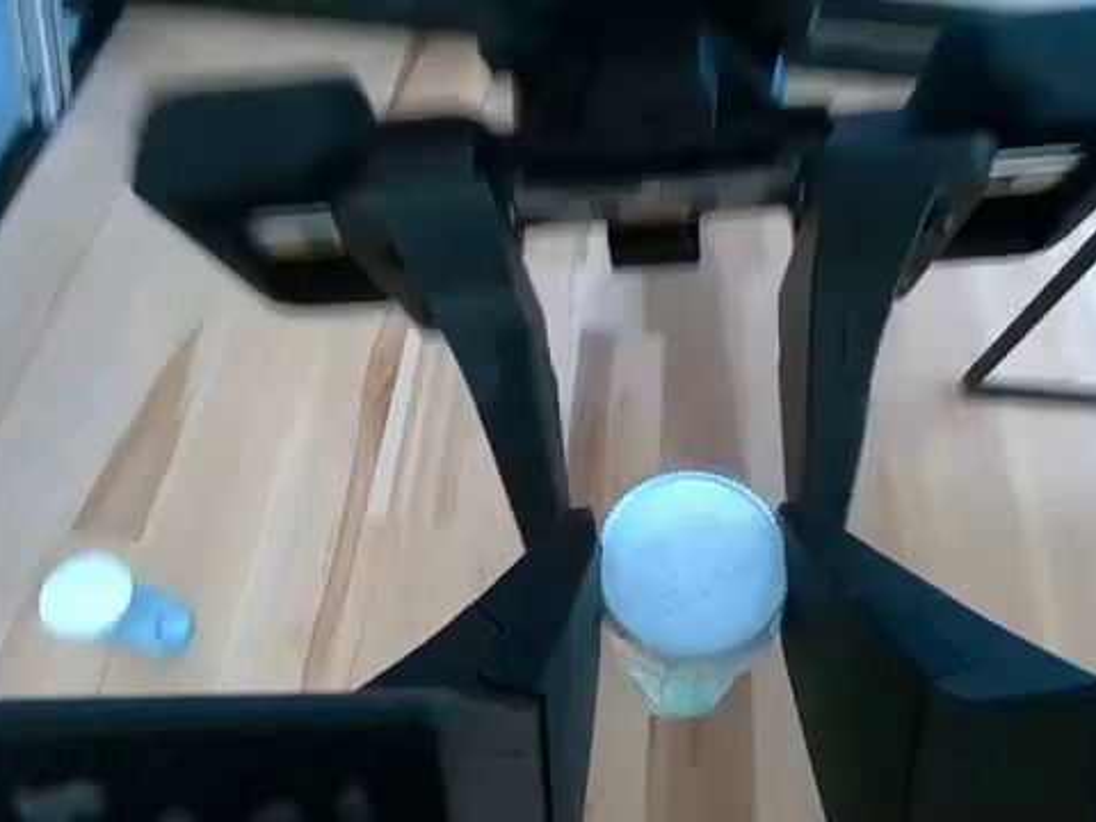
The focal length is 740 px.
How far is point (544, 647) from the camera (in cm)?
6.6
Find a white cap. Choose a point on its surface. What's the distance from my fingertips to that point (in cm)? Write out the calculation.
Where the fingertips would meet: at (691, 538), depth ≈ 10.9 cm
White cap: at (85, 597), depth ≈ 25.0 cm
Forward = object depth − fingertip depth = 25.0 − 10.9 = 14.1 cm
Right of the fingertips ≈ -19.3 cm
Down from the fingertips ≈ 4.5 cm
Total distance = √(forward² + right² + down²) = √(14.1² + (-19.3)² + 4.5²) = 24.3 cm
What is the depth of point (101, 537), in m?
0.318
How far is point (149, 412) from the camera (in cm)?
34.8
